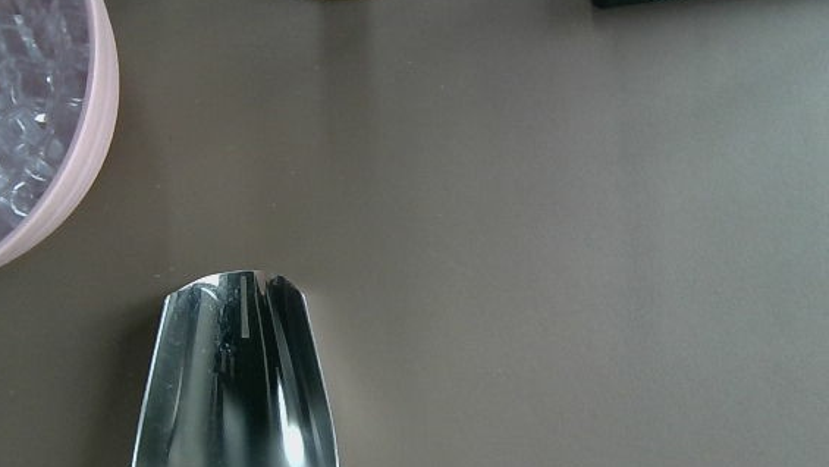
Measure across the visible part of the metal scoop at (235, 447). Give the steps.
Actual span ≈ 9.5 cm
Endpoints: (135, 447), (336, 447)
Span in the image = 336 - 135 = 201 px
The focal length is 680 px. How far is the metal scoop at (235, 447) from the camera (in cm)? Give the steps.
Distance from the camera = focal length · actual span / span in the image = 680 · 9.5 / 201 = 32.1 cm
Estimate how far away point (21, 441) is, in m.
0.36
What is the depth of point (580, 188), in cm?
34.6
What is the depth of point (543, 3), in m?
0.35
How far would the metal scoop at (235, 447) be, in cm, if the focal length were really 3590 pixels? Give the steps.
Distance from the camera = focal length · actual span / span in the image = 3590 · 9.5 / 201 = 169.7 cm
